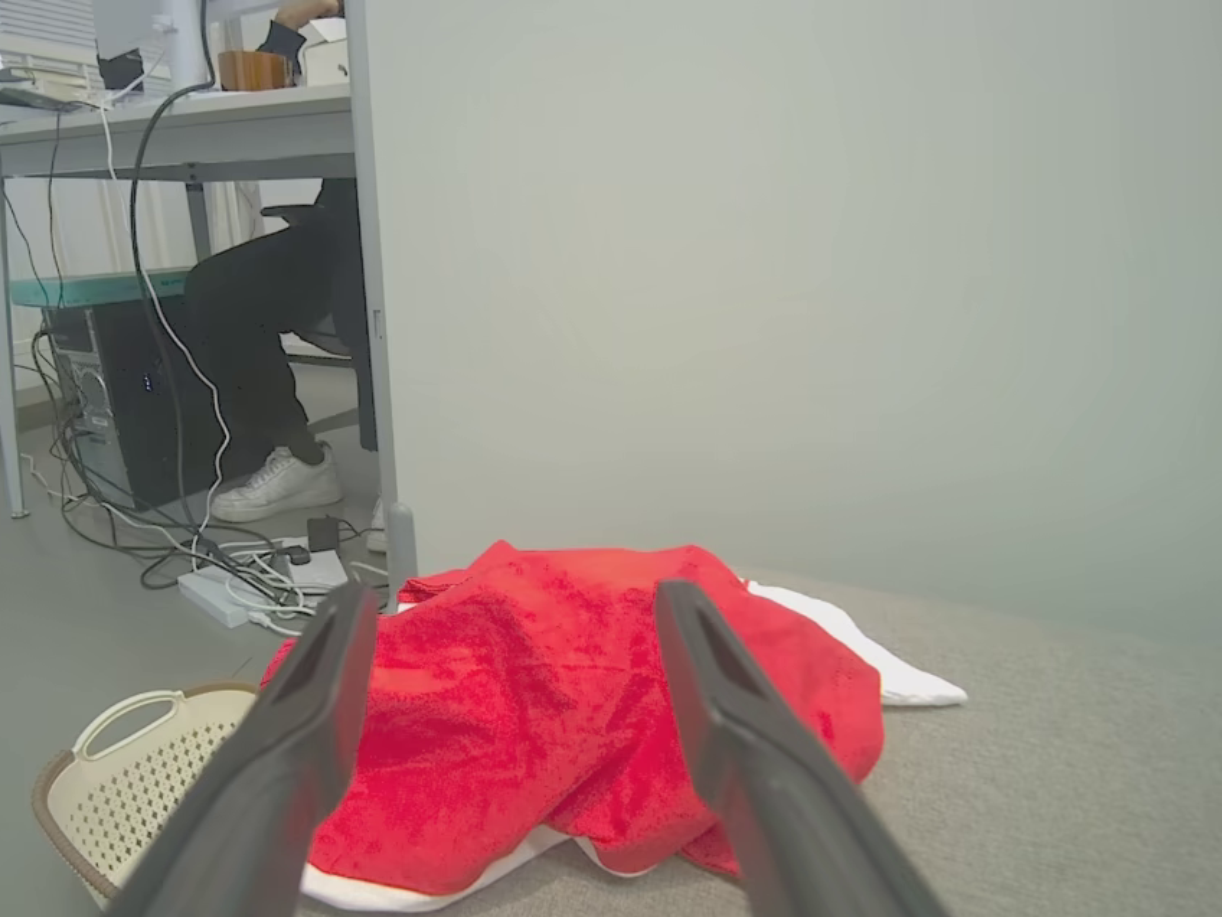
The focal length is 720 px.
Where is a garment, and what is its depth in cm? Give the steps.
Location: (522, 733)
Edges: (576, 551), (601, 864)
Size in pixels = √((601 - 576)² + (864 - 551)²) = 314 px
True size ≈ 12.1 cm
Depth = focal length · true size / size in pixels = 720 · 12.1 / 314 = 27.7 cm
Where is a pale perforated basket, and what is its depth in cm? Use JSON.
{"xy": [105, 790], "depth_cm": 67.9}
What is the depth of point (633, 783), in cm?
27.0
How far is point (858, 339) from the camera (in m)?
0.694
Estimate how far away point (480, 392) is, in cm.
88.1
